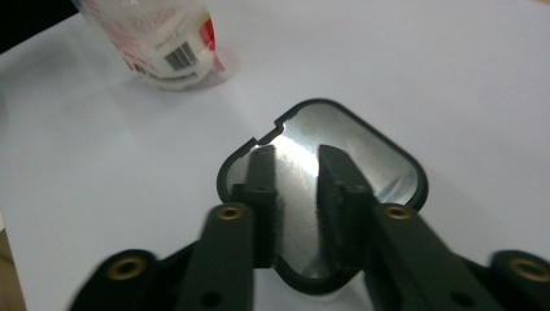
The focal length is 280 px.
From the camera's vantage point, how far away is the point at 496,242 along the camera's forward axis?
17.2 centimetres

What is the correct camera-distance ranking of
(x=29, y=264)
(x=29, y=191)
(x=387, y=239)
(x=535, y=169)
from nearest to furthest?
(x=387, y=239) → (x=535, y=169) → (x=29, y=264) → (x=29, y=191)

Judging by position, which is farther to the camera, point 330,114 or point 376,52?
point 376,52

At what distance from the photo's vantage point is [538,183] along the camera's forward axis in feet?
0.61

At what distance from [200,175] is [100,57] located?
0.23 m

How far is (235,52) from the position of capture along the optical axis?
0.31m

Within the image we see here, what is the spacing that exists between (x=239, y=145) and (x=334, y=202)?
17.0 centimetres

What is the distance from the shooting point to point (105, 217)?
0.23 meters

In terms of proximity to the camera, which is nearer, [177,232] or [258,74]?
[177,232]

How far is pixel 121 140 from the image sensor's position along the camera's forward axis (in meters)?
0.27

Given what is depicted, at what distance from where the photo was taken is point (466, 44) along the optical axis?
0.849ft

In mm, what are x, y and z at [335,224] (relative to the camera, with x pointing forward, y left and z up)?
(82, -18, -20)

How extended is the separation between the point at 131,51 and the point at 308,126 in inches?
7.85

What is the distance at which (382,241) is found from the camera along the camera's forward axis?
0.209 feet

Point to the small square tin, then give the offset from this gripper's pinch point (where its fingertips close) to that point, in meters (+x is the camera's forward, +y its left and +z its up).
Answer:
(383, 156), offset (0.013, -0.040, 0.006)

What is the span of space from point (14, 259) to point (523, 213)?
0.37 meters

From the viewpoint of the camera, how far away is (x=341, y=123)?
0.441ft

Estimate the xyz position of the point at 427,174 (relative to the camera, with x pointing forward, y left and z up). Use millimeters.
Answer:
(202, -110, -14)
